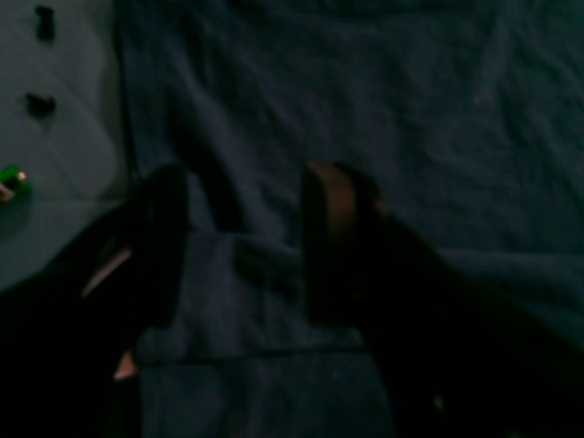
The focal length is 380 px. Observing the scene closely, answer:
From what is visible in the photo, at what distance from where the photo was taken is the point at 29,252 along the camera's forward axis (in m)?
0.170

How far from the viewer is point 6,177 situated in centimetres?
16.5

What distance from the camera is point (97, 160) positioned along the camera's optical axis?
0.602 ft

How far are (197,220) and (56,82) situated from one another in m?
0.106

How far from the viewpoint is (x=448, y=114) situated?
0.700ft

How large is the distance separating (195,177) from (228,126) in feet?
0.106

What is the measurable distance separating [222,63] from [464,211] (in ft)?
0.490

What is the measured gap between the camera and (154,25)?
0.642ft

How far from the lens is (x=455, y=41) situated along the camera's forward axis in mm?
222

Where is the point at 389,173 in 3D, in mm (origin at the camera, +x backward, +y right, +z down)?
(-203, 50, -24)

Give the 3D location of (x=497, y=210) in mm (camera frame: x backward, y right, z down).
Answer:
(-207, 106, -4)

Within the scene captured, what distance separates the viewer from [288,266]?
181 millimetres

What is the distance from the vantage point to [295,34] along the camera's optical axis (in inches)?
8.23

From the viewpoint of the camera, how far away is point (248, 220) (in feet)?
0.613

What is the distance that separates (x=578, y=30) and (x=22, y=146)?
1.038 feet

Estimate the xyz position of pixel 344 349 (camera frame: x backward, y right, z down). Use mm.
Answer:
(-182, 24, 63)

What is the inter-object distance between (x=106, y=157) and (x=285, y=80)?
10.2 centimetres

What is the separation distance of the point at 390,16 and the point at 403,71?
0.110 feet
